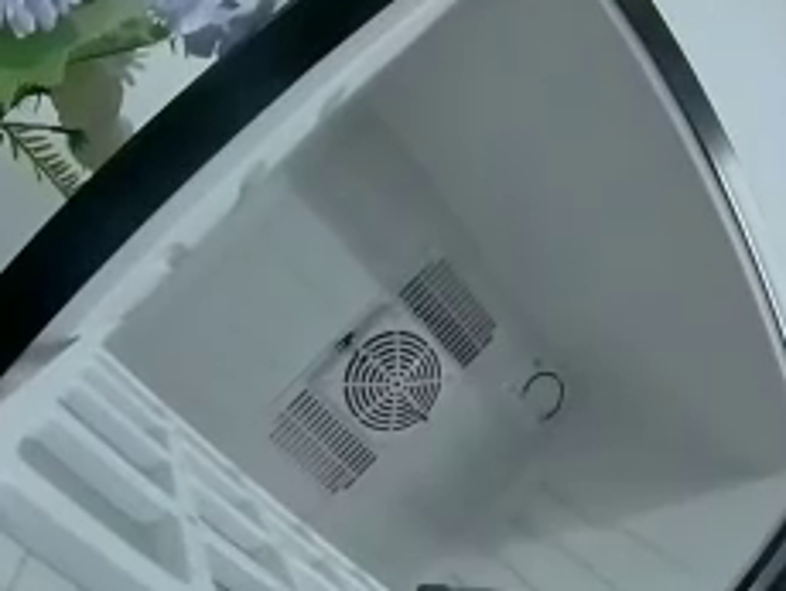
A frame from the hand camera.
the round fan grille at (391, 384) distance to camera = 38.7 cm.
width (the round fan grille at (391, 384)) = 7.9 cm.
